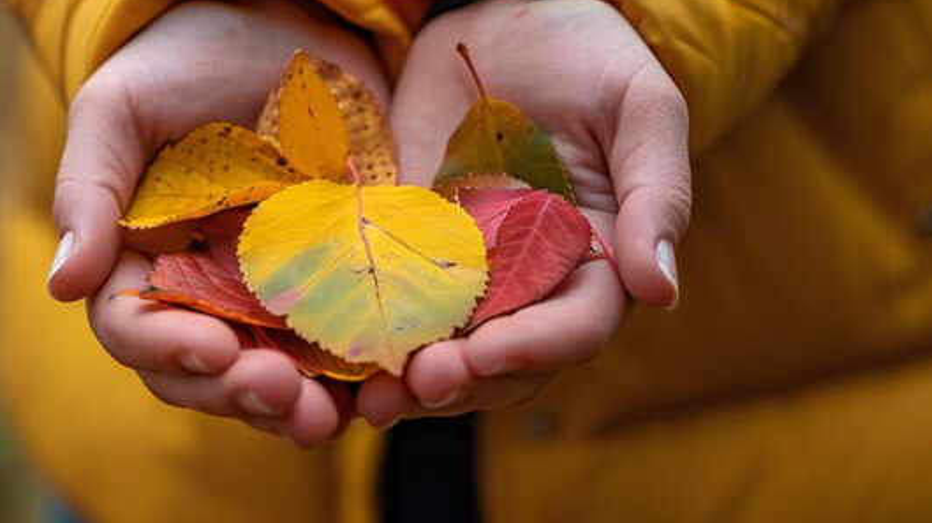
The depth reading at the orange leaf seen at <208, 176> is 64.1 centimetres.
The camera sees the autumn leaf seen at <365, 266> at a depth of 60.3 centimetres.
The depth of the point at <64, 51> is 69.5 centimetres.
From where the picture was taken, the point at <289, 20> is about 70.1 centimetres away.
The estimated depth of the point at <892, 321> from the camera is 71.4 centimetres.
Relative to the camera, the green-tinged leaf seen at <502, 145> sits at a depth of 63.8 centimetres.
